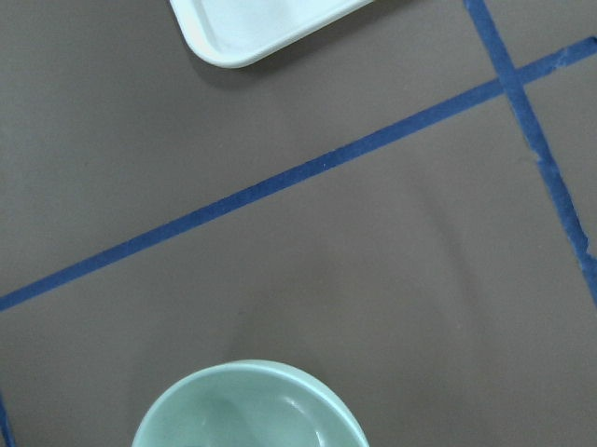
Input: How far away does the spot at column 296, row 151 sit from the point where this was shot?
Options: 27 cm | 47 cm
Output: 27 cm
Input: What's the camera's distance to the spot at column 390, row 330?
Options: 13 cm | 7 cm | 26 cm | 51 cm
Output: 26 cm
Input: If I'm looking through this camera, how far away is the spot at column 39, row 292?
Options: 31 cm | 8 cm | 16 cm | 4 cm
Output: 31 cm
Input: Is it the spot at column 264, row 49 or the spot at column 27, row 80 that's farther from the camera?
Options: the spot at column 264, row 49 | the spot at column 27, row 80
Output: the spot at column 27, row 80
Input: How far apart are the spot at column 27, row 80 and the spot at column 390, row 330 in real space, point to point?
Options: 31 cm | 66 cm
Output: 31 cm
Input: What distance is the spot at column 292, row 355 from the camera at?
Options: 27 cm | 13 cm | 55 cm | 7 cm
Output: 27 cm
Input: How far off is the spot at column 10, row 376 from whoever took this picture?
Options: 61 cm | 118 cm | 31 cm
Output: 31 cm
